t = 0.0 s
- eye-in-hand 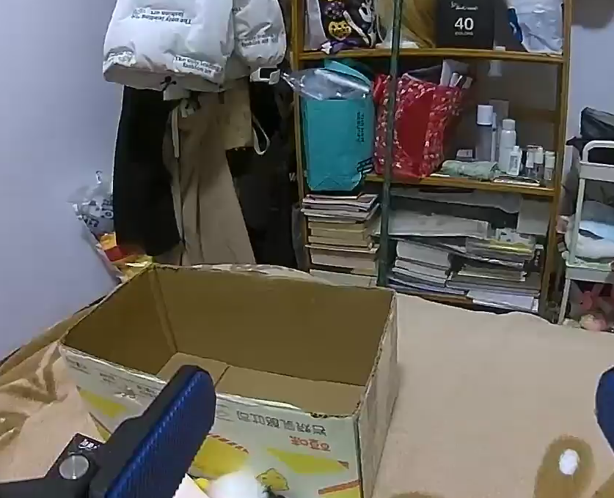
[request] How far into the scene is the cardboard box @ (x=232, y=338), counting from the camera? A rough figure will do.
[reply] 17 inches.
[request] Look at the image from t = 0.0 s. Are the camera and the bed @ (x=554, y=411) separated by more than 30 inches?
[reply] No.
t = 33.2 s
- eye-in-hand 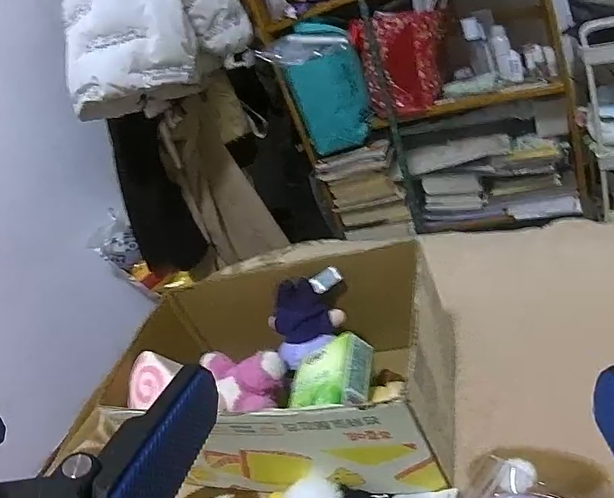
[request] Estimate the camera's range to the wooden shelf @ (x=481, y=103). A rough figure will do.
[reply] 38 inches.
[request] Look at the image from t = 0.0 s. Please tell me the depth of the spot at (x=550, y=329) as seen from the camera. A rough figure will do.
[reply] 19 inches.
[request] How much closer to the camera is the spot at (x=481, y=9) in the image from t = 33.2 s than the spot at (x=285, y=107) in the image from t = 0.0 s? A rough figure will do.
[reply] 11 inches.
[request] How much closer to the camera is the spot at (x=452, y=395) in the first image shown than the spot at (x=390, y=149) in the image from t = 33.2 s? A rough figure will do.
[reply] 29 inches.
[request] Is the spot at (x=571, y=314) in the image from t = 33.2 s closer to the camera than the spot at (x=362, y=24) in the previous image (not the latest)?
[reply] Yes.
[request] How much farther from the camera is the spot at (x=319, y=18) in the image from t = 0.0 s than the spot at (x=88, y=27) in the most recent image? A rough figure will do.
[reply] 10 inches.
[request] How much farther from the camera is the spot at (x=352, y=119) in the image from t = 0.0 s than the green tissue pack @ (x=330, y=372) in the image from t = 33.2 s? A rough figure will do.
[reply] 31 inches.
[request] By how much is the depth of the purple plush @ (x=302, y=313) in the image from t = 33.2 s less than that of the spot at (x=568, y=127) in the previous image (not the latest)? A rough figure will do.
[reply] 24 inches.
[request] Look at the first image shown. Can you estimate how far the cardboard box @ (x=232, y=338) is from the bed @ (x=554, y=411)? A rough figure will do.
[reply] 12 inches.
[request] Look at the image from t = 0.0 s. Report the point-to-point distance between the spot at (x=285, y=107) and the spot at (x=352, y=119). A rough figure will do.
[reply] 13 inches.
